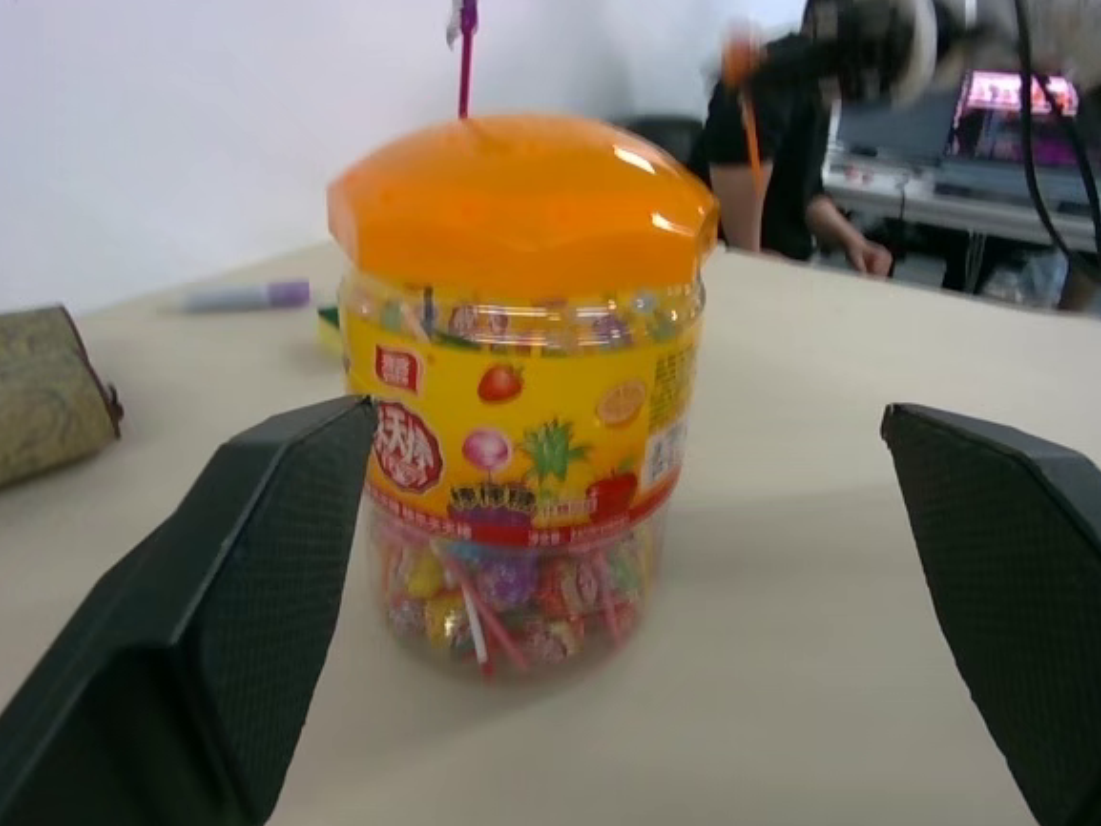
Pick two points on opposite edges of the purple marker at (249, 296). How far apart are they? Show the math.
Real span ≈ 9.4 cm
Edges: (181, 301), (309, 293)
Span in pixels = √((309 - 181)² + (301 - 293)²) = 128 px
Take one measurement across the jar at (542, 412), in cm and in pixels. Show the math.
Real span ≈ 18.1 cm
Edges: (513, 117), (568, 660)
Span in pixels = √((568 - 513)² + (660 - 117)²) = 546 px
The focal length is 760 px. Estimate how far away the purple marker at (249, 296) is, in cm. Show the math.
Distance from the camera = focal length × real span / span in pixels = 760 × 9.4 / 128 = 55.8 cm
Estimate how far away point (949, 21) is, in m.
0.376
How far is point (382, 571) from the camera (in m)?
0.262
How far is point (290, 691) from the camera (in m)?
0.073
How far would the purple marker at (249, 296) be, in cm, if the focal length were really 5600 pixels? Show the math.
Distance from the camera = focal length × real span / span in pixels = 5600 × 9.4 / 128 = 411.2 cm
